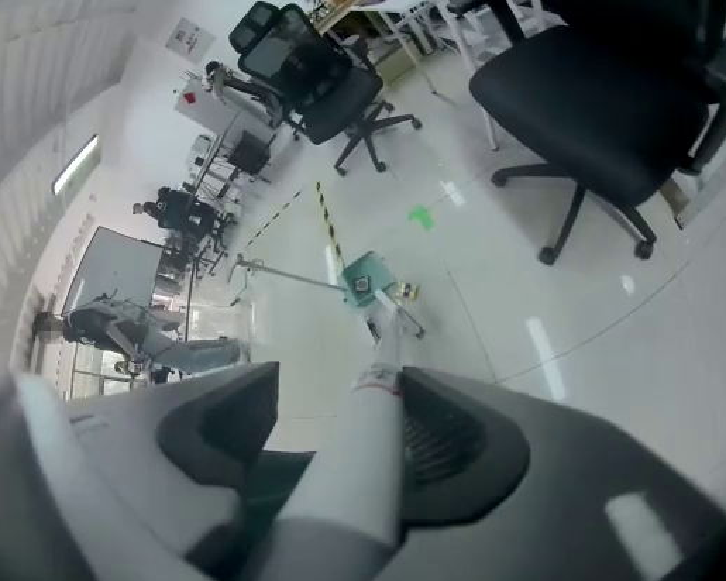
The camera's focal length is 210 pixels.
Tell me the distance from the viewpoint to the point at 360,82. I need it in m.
0.822

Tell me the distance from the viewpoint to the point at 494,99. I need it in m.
0.371

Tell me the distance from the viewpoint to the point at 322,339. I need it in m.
1.280

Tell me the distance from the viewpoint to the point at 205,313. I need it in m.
2.828

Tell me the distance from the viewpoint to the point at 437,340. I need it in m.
0.893

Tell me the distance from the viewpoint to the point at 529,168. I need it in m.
0.640

